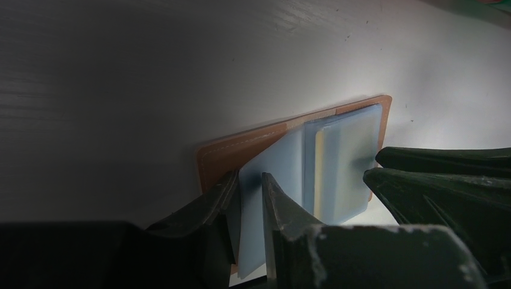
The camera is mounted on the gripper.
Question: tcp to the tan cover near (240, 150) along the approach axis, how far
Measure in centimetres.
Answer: 1.2 centimetres.

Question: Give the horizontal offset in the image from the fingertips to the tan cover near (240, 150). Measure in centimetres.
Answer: Left: 0.6 centimetres.

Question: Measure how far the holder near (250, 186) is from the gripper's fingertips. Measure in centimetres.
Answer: 0.6 centimetres.

